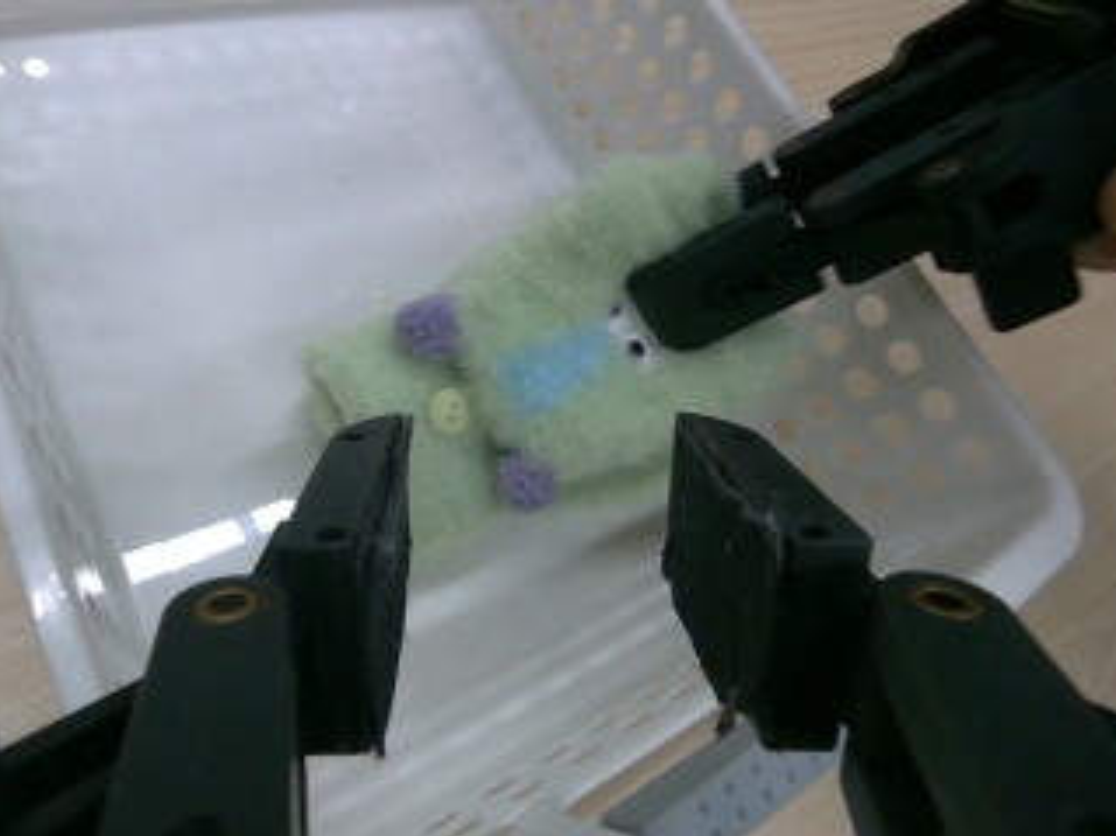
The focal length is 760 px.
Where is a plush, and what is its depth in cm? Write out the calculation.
Pixel: (516, 358)
Opposite edges: (493, 246), (639, 485)
Span in the image = √((639 - 493)² + (485 - 246)²) = 280 px
Physical span ≈ 7.0 cm
Depth = focal length × physical span / span in the image = 760 × 7.0 / 280 = 19.0 cm
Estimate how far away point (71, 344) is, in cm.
20.2
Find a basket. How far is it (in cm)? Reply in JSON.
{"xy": [201, 173], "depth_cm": 23.8}
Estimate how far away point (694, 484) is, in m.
0.09
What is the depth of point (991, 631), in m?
0.06
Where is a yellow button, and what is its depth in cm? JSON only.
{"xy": [449, 404], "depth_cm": 18.3}
